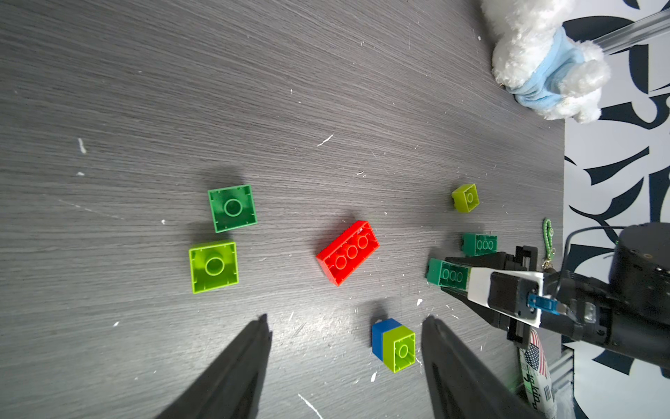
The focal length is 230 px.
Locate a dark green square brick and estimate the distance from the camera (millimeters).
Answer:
[232, 208], 193 millimeters

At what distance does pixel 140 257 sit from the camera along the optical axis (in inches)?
6.89

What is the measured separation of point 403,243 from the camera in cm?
31.0

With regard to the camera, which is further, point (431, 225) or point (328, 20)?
point (431, 225)

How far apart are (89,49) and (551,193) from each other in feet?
2.559

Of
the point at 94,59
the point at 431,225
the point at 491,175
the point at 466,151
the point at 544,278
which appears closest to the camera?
the point at 94,59

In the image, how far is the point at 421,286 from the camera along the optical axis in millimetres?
327

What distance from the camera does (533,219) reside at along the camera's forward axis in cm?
50.1

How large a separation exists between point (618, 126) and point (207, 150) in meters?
0.885

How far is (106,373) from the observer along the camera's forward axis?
0.166m

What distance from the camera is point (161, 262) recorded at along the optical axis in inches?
7.14

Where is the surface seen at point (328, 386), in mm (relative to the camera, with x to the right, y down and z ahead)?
(-13, 188, 254)

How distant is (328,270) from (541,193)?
0.552 meters

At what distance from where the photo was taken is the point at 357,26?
0.275 metres

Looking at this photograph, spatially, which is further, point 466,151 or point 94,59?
point 466,151

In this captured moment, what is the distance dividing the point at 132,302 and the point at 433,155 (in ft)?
1.182

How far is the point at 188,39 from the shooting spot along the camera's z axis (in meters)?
0.191

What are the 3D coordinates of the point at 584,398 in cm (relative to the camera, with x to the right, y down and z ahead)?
(61.1, 46.4, 58.6)
